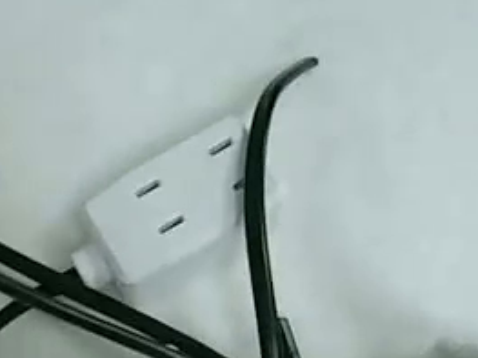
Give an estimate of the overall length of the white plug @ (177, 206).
2.0 in.
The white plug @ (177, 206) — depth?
8.2 in.
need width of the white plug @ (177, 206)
1.1 in.
